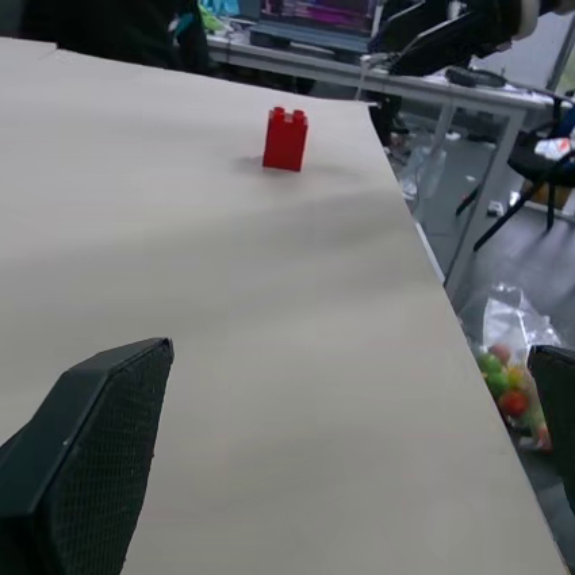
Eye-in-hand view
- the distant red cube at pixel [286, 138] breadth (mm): 28
